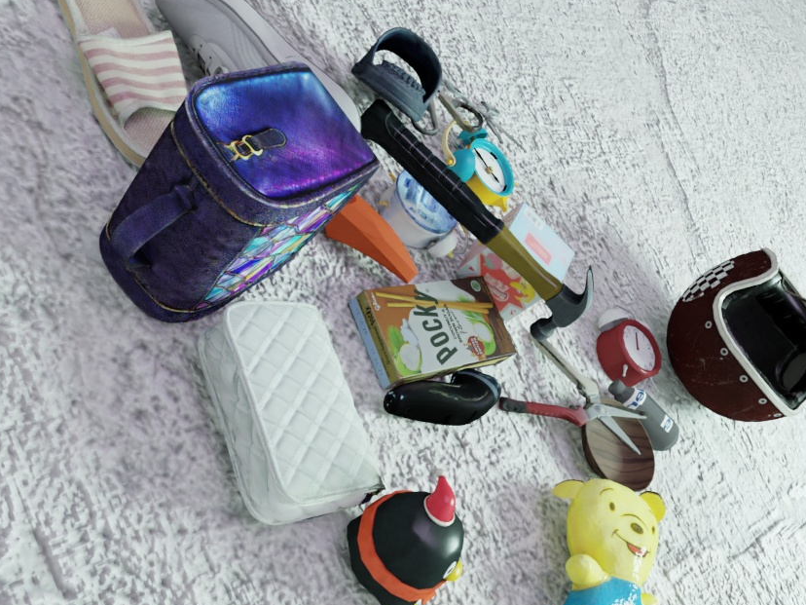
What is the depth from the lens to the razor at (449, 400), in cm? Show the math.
Opposite edges: (387, 412), (501, 385)
Real span parallel to the image plane ≈ 12.2 cm
Apparent span = sqrt((501 - 387)^2 + (412 - 385)^2) = 117 px
Focal length ≈ 890 px
Depth = focal length * real span / apparent span = 890 * 12.2 / 117 = 92.8 cm
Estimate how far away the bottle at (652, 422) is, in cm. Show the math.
Opposite edges: (617, 379), (671, 448)
Real span parallel to the image plane ≈ 11.1 cm
Apparent span = sqrt((671 - 617)^2 + (448 - 379)^2) = 88 px
Depth = focal length * real span / apparent span = 890 * 11.1 / 88 = 112.3 cm
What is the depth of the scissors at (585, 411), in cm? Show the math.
Opposite edges: (500, 404), (640, 450)
Real span parallel to the image plane ≈ 17.6 cm
Apparent span = sqrt((640 - 500)^2 + (450 - 404)^2) = 147 px
Depth = focal length * real span / apparent span = 890 * 17.6 / 147 = 106.6 cm
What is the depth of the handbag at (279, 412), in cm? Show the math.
Opposite edges: (248, 301), (319, 516)
Real span parallel to the image plane ≈ 20.2 cm
Apparent span = sqrt((319 - 248)^2 + (516 - 301)^2) = 226 px
Depth = focal length * real span / apparent span = 890 * 20.2 / 226 = 79.5 cm
